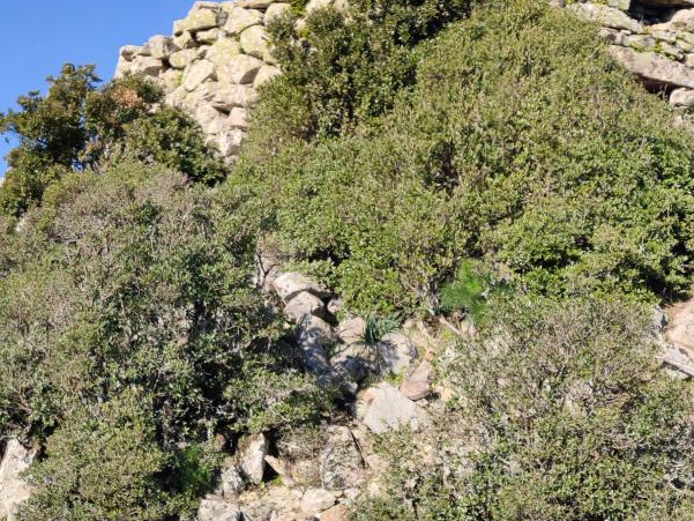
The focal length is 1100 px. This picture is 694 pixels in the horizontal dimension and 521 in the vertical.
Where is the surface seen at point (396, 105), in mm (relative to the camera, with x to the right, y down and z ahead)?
(1161, -3728, 26097)

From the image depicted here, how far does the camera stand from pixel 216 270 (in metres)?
18.0

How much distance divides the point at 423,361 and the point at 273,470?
11.9ft

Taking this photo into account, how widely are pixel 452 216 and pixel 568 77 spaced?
4930 mm

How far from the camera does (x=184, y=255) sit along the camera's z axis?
17.8 m

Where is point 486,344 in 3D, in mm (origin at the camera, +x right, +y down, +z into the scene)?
(2039, 1220, 16336)

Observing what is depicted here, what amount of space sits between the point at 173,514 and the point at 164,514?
0.29 m

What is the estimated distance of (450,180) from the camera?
2219cm

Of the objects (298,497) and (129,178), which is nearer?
(298,497)

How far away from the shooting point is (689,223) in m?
21.0

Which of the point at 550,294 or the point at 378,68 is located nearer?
the point at 550,294

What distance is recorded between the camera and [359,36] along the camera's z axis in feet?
91.8

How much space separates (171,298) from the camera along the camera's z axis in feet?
57.6

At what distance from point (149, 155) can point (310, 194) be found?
6.41 metres

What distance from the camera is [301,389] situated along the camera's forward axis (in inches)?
672

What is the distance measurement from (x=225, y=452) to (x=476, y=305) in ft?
18.1

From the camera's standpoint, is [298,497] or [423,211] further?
[423,211]

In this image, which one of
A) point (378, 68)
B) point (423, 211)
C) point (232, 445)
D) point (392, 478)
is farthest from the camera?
point (378, 68)

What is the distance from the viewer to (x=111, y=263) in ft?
58.8

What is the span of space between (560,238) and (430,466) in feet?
21.1

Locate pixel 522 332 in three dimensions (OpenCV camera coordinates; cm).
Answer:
(243, 98, 1548)

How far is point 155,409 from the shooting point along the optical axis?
17224 mm

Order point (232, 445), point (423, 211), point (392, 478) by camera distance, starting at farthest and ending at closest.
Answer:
1. point (423, 211)
2. point (232, 445)
3. point (392, 478)
